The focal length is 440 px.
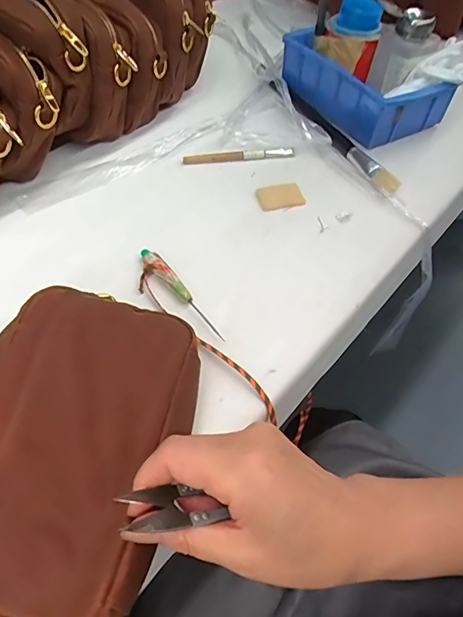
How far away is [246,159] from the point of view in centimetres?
50.0

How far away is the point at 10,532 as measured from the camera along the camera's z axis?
0.224m

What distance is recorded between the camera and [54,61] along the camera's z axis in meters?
0.406

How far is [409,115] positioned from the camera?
50.5cm

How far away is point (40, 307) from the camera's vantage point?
0.289 m

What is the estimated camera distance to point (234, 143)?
0.510 meters

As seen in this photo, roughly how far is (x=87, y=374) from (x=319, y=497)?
150 mm

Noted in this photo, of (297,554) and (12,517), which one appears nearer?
(297,554)

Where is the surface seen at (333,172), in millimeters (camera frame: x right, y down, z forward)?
(112, -149, 482)

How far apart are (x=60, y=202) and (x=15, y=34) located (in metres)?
0.150

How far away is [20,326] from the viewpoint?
0.285 m

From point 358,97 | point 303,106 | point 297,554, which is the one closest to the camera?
point 297,554

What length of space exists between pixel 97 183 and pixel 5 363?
0.256m

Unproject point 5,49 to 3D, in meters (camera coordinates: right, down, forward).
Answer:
(-0.198, -0.227, 0.384)

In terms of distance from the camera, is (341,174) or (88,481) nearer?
(88,481)

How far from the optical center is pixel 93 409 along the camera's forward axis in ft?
0.851

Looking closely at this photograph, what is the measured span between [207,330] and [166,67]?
1.091ft

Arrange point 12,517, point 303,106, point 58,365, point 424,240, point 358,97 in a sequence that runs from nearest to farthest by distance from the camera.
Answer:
point 12,517 → point 58,365 → point 424,240 → point 358,97 → point 303,106

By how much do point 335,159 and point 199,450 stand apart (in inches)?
15.68

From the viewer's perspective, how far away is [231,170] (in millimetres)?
486

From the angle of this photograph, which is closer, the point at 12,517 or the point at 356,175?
the point at 12,517

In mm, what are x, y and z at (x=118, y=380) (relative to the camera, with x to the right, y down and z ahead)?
(-69, 44, 266)

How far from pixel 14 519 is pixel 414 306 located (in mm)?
436
